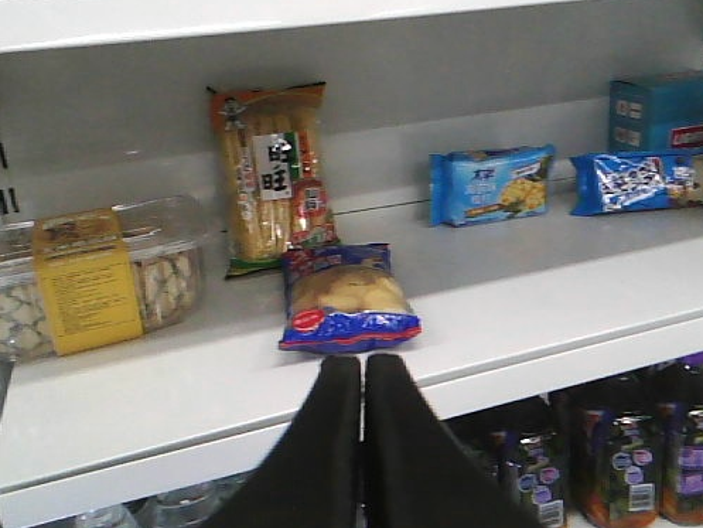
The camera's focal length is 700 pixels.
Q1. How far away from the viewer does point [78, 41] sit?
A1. 37.8 cm

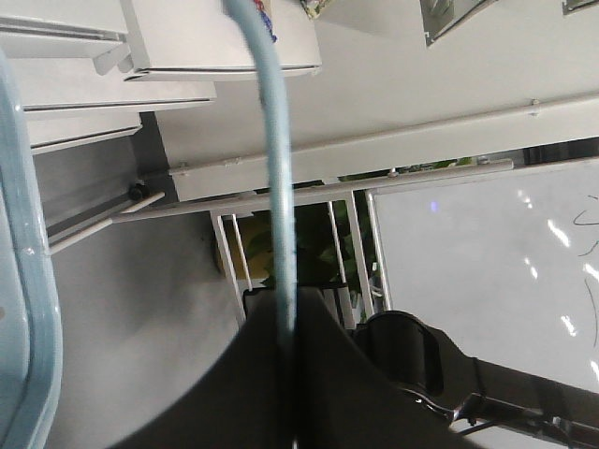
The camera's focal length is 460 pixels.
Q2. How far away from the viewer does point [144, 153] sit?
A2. 157.0 cm

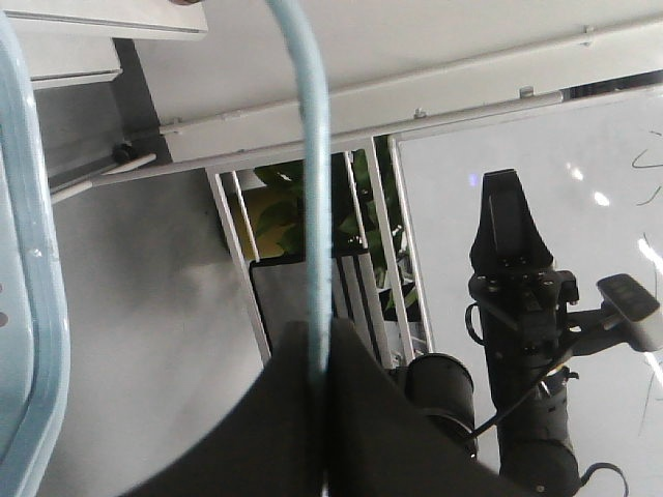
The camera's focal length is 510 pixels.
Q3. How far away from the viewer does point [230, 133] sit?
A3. 144.8 cm

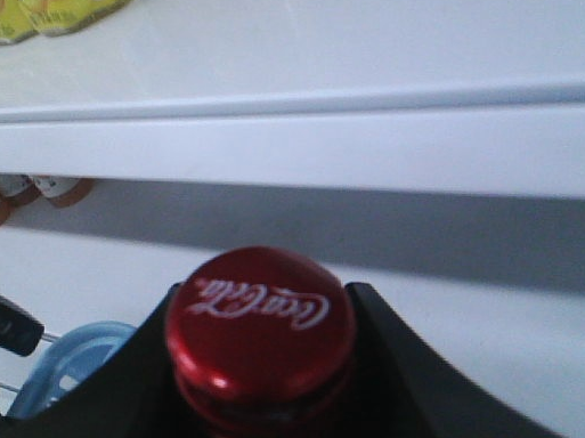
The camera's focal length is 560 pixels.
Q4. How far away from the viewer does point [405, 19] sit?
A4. 21.7 cm

